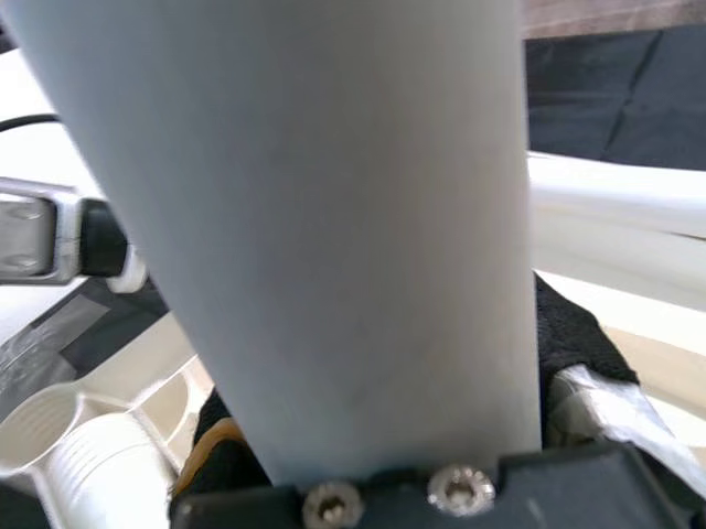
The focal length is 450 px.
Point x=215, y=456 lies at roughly 0.08m from the camera.
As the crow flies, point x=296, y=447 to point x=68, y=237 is 0.23m.
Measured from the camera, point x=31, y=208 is 0.23m away.
